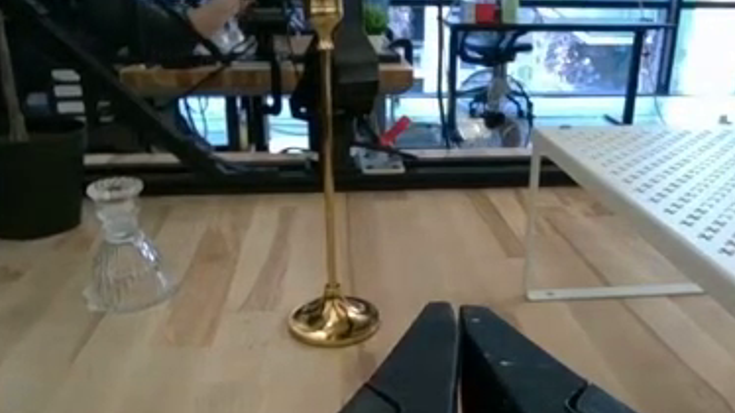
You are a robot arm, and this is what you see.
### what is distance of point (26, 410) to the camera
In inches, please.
Estimated at 15.0in.

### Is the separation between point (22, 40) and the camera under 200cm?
yes

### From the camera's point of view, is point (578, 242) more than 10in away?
yes

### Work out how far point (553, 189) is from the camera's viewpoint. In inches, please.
Estimated at 29.6in.

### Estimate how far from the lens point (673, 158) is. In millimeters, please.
It's roughly 377mm from the lens.

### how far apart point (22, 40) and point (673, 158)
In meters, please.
About 0.658m.

